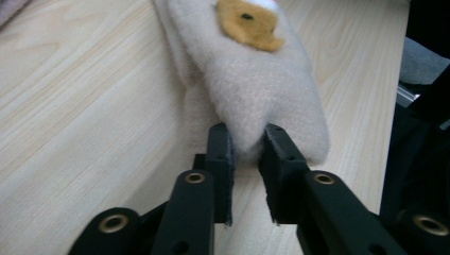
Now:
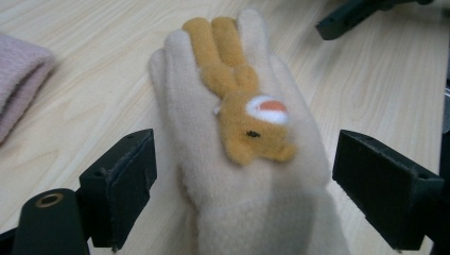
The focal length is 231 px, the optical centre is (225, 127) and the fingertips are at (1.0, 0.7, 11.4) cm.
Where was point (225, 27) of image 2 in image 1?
out of view
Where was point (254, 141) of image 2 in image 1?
[247, 24]
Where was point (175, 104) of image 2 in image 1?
[176, 0]
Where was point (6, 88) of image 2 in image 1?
out of view
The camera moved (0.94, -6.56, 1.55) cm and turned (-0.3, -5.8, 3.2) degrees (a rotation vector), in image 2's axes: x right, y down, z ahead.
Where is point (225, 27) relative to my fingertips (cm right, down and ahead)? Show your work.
Match in image 1: out of view, so can't triangulate
Depth ≈ 17.2 cm
Right of the camera = (x − centre x) × depth / focal length = (225 − 225) × 17.2 / 231 = 0.0 cm
Down from the camera = (y − centre y) × depth / focal length = (27 − 127) × 17.2 / 231 = -7.4 cm
From the fingertips = (right, down, depth) − fingertips = (0.0, -7.4, 17.2) − (1.0, 0.7, 11.4) = (-1.0, -8.1, 5.8) cm
Would closing now pinch that exact spot? no
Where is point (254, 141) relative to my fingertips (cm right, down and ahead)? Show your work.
Match in image 1: (247, 24)
Lens distortion: small
Without the rotation = (247, 24) rotated by (0.3, 5.8, -3.2) degrees = (265, 19)
Parallax in y = 19 − 141 = -122 px
Pixels from centre = 19 − 127 = -108 px
Depth = (focal length × move down − pixels from centre × move ahead) / parallax = (231 × (-6.56) − (-108) × 1.55) / (-122) = (-1515.36 − (-167.4)) / (-122) = -1347.96 / (-122) = 11.0 cm
Right of the camera = (x − centre x) × depth / focal length = (254 − 225) × 11.0 / 231 = 1.4 cm
Down from the camera = (y − centre y) × depth / focal length = (141 − 127) × 11.0 / 231 = 0.7 cm
From the fingertips = (right, down, depth) − fingertips = (1.4, 0.7, 11.0) − (1.0, 0.7, 11.4) = (0.4, 0.0, -0.4) cm
Would closing now pinch that exact spot? yes
